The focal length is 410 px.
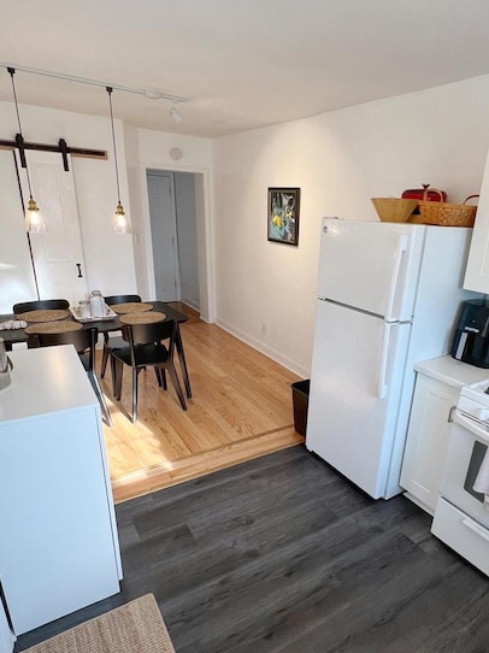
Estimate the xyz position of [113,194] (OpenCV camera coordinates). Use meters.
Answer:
(-1.36, -1.39, 4.75)

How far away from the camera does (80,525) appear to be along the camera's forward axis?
172cm

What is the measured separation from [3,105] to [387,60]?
354cm

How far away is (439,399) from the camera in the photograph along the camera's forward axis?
2.07m

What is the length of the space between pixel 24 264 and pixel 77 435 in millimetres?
3383

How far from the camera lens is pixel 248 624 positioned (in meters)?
1.67

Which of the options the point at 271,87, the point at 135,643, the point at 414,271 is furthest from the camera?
the point at 271,87

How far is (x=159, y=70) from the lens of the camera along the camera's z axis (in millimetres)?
2722

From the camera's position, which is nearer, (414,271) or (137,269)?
(414,271)

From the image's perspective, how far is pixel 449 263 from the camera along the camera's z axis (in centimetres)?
212

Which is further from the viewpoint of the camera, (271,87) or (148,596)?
(271,87)

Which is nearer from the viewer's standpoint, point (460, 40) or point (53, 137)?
point (460, 40)

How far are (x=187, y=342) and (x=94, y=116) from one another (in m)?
2.52

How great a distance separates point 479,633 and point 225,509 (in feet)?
4.60

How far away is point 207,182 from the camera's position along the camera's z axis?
549cm

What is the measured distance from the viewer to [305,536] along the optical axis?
211 cm

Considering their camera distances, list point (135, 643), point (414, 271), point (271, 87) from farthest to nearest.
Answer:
point (271, 87) > point (414, 271) > point (135, 643)

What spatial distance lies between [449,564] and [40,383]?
2.14m

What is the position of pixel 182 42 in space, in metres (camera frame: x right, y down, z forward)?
(-0.28, -1.41, 2.23)

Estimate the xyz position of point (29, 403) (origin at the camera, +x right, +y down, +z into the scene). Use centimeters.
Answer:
(-80, 31, 165)

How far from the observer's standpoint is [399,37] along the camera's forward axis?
189 cm

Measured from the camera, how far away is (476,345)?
2.09 m

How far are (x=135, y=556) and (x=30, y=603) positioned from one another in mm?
490
